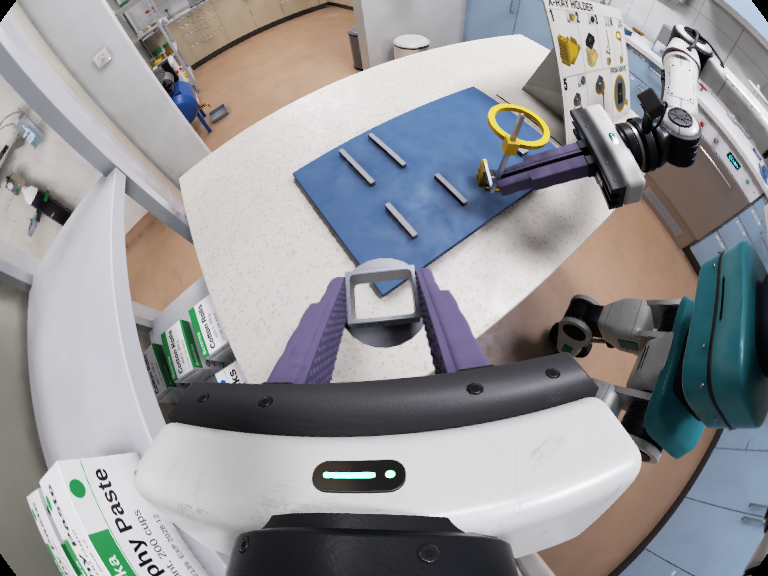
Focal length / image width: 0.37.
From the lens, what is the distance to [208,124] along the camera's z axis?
1826mm

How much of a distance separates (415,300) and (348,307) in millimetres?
47

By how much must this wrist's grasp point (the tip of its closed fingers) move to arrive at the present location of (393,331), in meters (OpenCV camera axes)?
(0.009, 0.033, 0.000)

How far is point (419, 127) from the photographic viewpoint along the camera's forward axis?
43.2 cm

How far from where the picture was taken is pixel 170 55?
1.536 meters

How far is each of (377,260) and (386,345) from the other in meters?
0.068

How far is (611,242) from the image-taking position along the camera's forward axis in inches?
48.61

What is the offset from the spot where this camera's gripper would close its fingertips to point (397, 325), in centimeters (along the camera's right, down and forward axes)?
(1.2, 2.8, 0.1)

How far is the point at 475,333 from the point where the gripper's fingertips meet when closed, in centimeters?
18.0

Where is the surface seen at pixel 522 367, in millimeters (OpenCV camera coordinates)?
(40, 23, 73)

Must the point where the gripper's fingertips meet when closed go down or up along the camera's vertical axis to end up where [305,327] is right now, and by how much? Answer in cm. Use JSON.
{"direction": "down", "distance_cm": 2.0}

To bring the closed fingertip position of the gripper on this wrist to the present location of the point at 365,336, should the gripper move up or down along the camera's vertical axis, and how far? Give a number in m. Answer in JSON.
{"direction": "down", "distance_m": 0.037}

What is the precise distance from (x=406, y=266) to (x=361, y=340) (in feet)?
0.211

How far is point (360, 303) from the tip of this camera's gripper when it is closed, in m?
0.153

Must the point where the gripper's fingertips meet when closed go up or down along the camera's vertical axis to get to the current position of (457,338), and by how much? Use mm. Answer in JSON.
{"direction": "down", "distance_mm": 21}

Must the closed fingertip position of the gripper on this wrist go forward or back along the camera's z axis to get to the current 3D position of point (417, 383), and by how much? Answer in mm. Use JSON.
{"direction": "back", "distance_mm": 134}

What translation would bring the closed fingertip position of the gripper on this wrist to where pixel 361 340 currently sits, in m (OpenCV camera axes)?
(-0.015, 0.039, -0.001)

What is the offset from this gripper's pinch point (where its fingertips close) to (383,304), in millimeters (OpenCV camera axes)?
(1, 21, 147)

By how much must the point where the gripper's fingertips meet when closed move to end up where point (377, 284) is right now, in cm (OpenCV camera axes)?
(-0.6, -0.4, 14.3)

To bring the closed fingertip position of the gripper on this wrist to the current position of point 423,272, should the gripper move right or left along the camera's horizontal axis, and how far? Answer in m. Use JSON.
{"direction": "right", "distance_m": 0.029}
